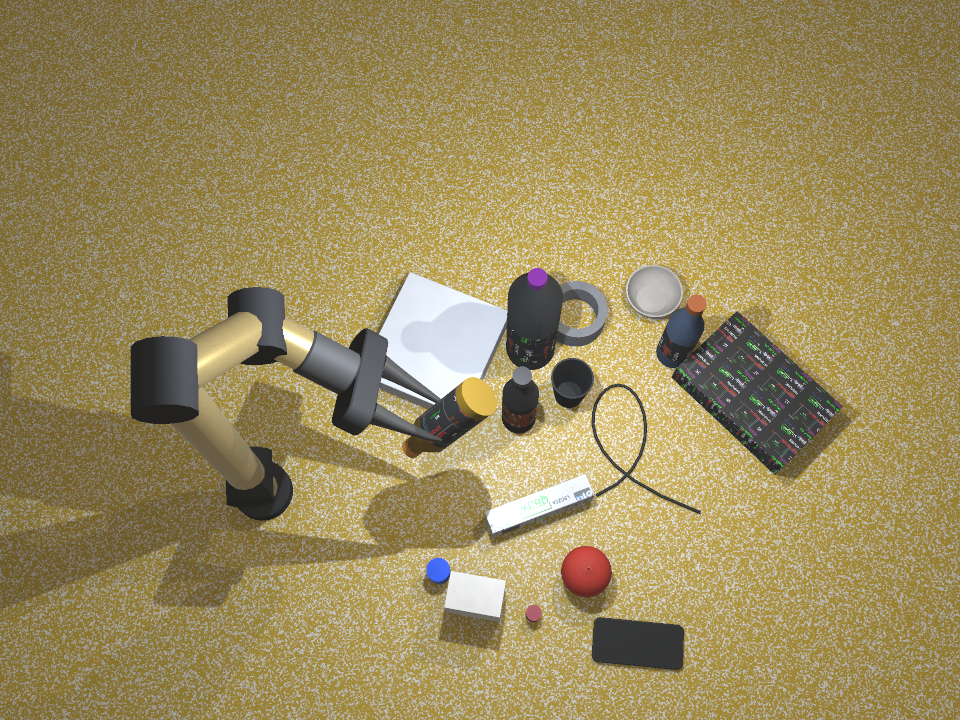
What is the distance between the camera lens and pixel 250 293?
1.338 meters

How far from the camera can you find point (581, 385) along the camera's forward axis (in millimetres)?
1806

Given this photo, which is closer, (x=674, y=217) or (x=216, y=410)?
(x=216, y=410)

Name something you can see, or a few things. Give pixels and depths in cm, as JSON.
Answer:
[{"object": "phone", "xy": [638, 643], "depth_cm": 167.0}]

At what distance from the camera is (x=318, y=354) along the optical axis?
1368 mm

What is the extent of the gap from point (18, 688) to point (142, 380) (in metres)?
0.812

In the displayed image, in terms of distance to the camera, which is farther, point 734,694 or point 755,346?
point 755,346

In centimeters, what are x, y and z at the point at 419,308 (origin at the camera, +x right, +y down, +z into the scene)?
(-10.8, -9.2, 183.0)

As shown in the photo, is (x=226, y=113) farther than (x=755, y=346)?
Yes

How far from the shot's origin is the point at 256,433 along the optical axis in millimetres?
1803

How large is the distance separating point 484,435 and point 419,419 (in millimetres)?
328

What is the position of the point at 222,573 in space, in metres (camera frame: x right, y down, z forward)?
(-0.432, 0.358, 1.723)

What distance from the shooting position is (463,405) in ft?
4.630

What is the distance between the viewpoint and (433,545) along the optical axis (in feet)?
5.691

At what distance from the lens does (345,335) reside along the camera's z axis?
186.2cm

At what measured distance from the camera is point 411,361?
179.7 cm

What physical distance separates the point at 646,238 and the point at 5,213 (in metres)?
1.213

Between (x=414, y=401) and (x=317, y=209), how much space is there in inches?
16.93
